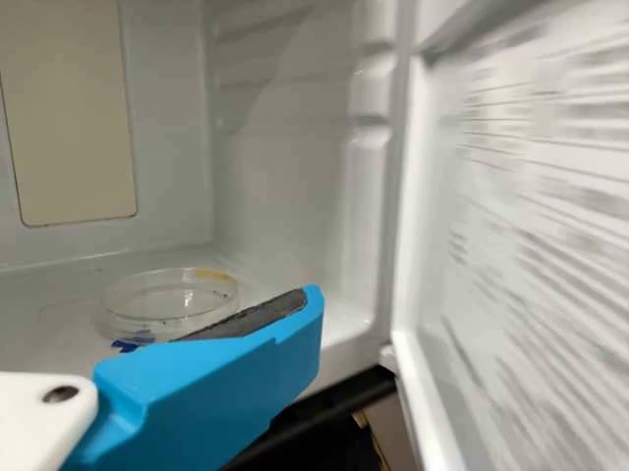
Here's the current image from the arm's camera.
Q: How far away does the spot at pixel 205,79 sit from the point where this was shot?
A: 40.0 centimeters.
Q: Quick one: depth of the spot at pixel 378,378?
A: 27.8 centimeters.
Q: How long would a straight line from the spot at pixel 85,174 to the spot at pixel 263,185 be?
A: 15.0 centimeters.
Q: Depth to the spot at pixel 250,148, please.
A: 36.9 centimeters.
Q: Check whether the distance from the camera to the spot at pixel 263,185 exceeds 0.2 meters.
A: Yes.
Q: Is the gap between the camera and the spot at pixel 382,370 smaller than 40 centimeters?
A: Yes.
